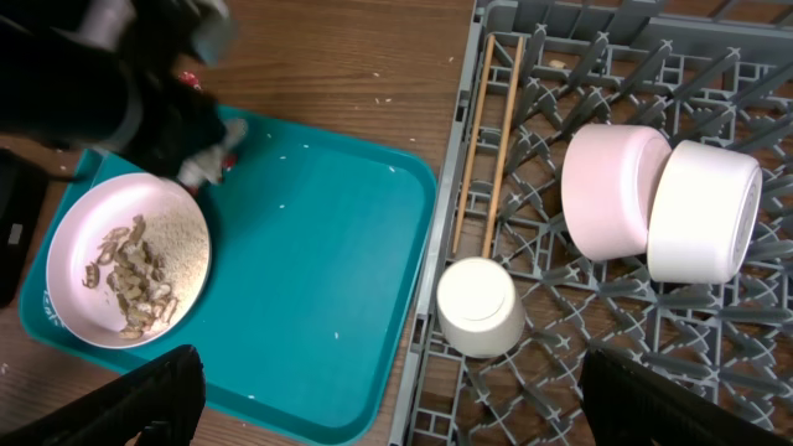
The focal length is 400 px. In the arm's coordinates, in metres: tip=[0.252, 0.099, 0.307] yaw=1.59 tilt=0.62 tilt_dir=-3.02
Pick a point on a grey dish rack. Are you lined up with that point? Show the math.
Grey dish rack: at (692, 327)
Spot straight below the gripper: (416, 319)
Error right in the picture ≈ 0.245 m
Error up in the picture ≈ -0.009 m
Picture right, in the arm's axes = (cos(yaw), sin(yaw)) = (cos(1.59), sin(1.59)) = (-0.019, 1.000)
Picture up, in the arm's axes = (-sin(yaw), cos(yaw)) = (-1.000, -0.019)
Move = error right × picture right + error up × picture up = 0.245 × (-0.019, 1.000) + (-0.009) × (-1.000, -0.019) = (0.004, 0.245) m
Goal = tip + move = (0.252, 0.099) + (0.004, 0.245) = (0.256, 0.344) m
Length of the move = √(0.004² + 0.245²) = 0.245 m
Lined up (within 0.02 m)? 0.245 ≥ 0.02, so no
